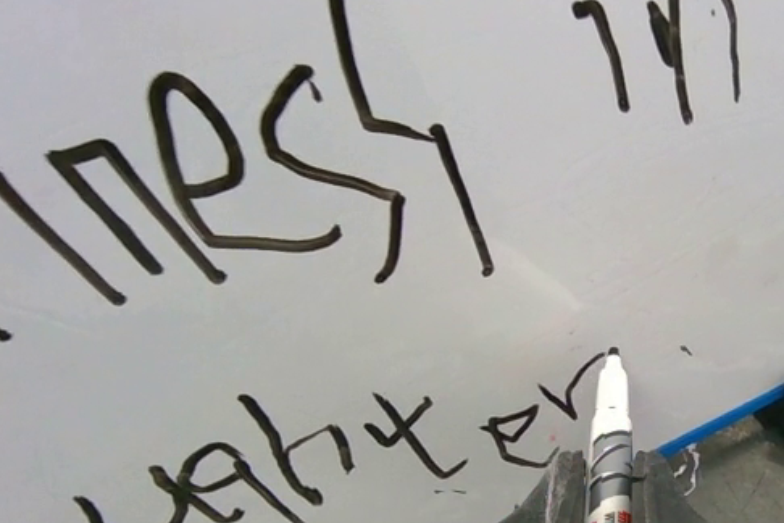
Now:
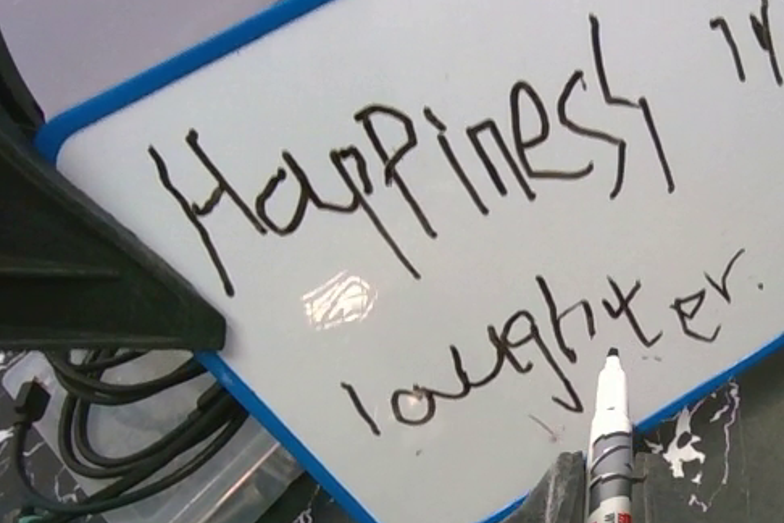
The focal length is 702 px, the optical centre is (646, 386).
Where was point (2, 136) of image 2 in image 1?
moved
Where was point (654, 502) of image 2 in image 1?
on the gripper
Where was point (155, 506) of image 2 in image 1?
out of view
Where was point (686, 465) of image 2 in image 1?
out of view
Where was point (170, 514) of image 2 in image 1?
out of view
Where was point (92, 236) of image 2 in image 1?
out of view
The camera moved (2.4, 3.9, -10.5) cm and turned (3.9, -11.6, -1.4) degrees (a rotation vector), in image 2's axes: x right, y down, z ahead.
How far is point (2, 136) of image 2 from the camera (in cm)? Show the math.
Match in image 1: it moved, so can't triangulate
Depth ≈ 18.4 cm
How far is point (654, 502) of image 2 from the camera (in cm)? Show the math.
Match in image 1: it moves with the camera, so can't triangulate
Depth ≈ 11.0 cm
